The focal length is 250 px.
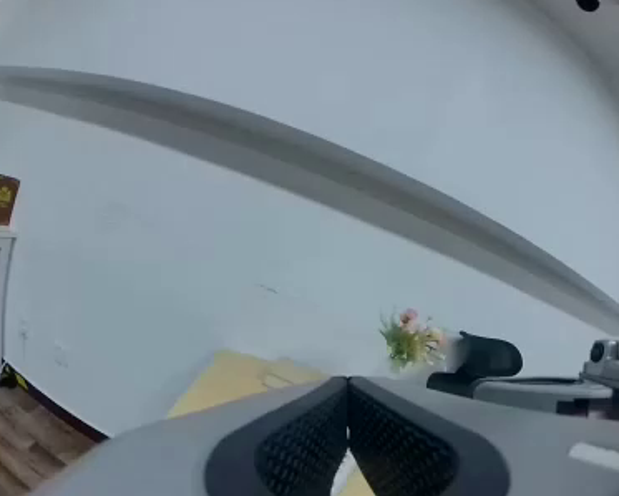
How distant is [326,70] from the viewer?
0.733 meters

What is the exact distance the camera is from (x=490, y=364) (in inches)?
30.56

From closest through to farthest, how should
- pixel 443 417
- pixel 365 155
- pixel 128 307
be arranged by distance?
pixel 443 417 → pixel 365 155 → pixel 128 307

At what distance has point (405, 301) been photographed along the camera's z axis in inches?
35.33

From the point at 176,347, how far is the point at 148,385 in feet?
0.759

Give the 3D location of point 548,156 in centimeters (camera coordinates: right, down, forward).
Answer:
(102.3, -42.0, 76.6)

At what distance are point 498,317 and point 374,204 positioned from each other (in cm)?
78.0

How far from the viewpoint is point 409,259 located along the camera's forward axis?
2.952 ft

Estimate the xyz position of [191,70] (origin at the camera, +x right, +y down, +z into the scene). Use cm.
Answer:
(-40.7, -58.7, 71.8)

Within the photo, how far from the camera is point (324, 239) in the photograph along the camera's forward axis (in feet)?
2.913

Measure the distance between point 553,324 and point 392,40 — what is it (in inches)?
61.97

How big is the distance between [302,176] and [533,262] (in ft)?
3.765

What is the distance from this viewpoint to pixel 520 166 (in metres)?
0.755

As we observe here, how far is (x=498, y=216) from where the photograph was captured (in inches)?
29.26

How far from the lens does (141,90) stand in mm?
775

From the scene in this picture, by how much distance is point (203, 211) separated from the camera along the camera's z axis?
87.4 centimetres

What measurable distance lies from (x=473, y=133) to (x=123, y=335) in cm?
152.8

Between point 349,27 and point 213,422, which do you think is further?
point 349,27

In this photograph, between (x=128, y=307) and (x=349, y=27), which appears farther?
(x=128, y=307)

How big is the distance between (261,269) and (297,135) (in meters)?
0.468

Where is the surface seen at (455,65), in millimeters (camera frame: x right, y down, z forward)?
(542, -729, 752)

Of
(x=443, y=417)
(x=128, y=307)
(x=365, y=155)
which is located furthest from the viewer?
(x=128, y=307)

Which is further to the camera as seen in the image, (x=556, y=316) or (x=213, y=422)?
(x=556, y=316)
